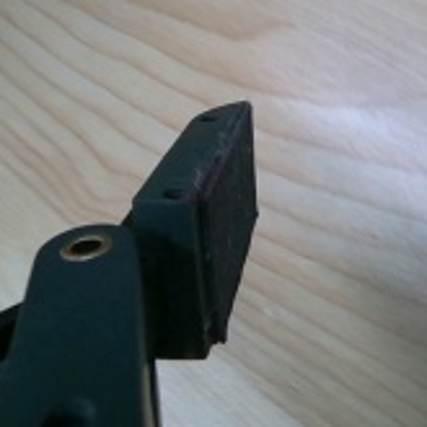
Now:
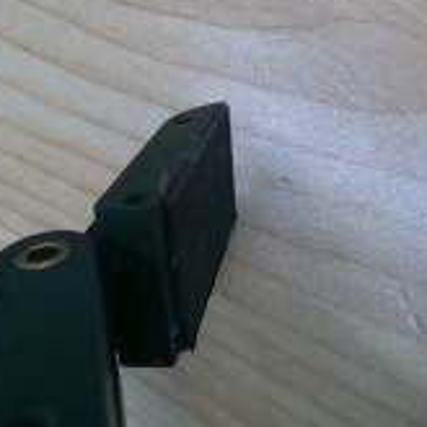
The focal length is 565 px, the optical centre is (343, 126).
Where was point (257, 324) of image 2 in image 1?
[352, 356]
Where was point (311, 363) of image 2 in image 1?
[395, 390]
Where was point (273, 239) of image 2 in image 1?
[364, 286]
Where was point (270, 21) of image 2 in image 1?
[361, 99]
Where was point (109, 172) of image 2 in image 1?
hidden
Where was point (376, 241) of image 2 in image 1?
out of view
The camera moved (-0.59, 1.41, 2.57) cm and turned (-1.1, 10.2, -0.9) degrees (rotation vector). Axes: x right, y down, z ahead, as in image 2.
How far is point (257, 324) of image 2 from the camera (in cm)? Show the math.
In image 1: (352, 356)
Lens distortion: small
Corrected for the turn = (352, 356) rotated by (1.1, -10.2, 0.9) degrees = (247, 346)
Parallax in y = 346 - 324 = 22 px
Pixels from centre = 346 - 126 = 220 px
Depth = (focal length * move down - pixels from centre * move ahead) / parallax = (565 * 1.41 - 220 * 2.57) / 22 = (796.65 - 565.4) / 22 = 231.25 / 22 = 10.5 cm
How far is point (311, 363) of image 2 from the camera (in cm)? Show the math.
In image 1: (395, 390)
Lens distortion: small
Corrected for the turn = (395, 390) rotated by (1.1, -10.2, 0.9) degrees = (290, 377)
Parallax in x = 290 - 311 = -21 px
Pixels from centre = 290 - 343 = -53 px
Depth = (focal length * move right - pixels from centre * move ahead) / parallax = (565 * (-0.59) - (-53) * 2.57) / (-21) = (-333.35 - (-136.21)) / (-21) = -197.14 / (-21) = 9.4 cm
